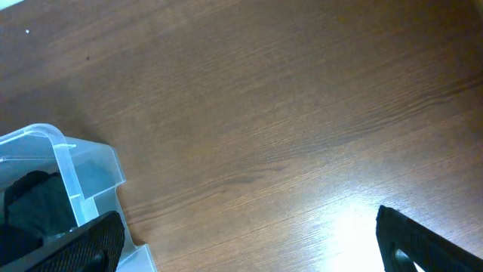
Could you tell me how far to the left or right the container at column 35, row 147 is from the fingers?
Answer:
left by 259 mm
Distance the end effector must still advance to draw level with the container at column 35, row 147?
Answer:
198 mm
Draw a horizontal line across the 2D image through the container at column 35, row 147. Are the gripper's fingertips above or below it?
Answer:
below
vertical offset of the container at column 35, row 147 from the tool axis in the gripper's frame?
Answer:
down by 71 mm
